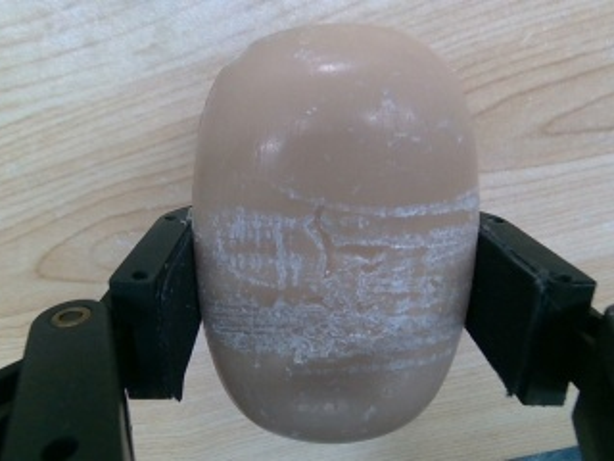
Input: What depth does the camera see the tan oval soap bar @ x=334, y=143 at? (Unit: centimeters)
Output: 6.2 cm
Input: Which is the closer of the two, the spot at pixel x=160, y=241 or the spot at pixel x=48, y=218?
Output: The spot at pixel x=160, y=241
Input: Find the distance between the spot at pixel x=71, y=225 and the camera. (Unit: centimeters)
Output: 12.9 cm
Input: Checking: how far is the spot at pixel x=377, y=323 from my camera right now? (Unit: centimeters)
Output: 6.8 cm
Input: what depth is the spot at pixel x=488, y=285 at
(Unit: centimeters)
Output: 8.1 cm
